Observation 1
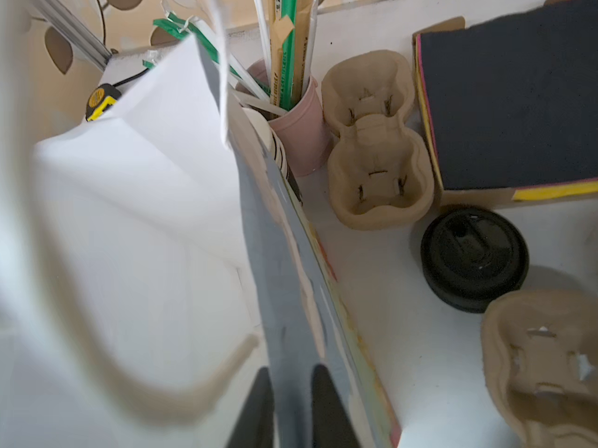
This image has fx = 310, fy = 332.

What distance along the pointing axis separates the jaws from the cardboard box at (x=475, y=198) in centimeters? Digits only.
22.1
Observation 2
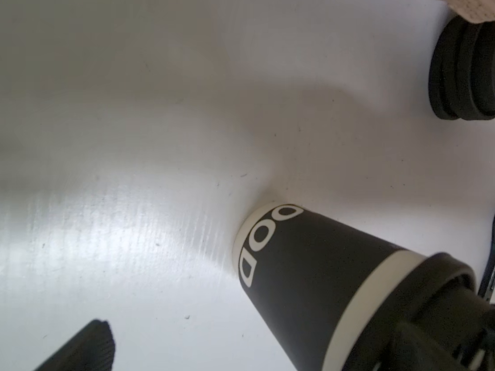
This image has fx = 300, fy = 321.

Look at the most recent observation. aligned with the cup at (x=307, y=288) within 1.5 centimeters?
No
